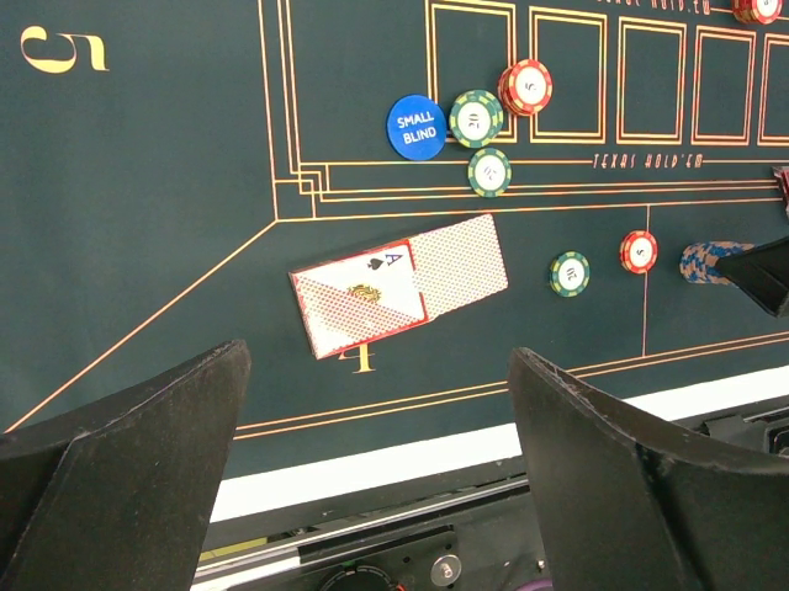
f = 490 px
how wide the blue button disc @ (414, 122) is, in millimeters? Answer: Approx. 47 mm.
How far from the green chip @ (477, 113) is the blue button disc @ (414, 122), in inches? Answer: Approx. 1.9 in.
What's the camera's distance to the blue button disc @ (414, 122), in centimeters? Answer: Approx. 36.7 cm.
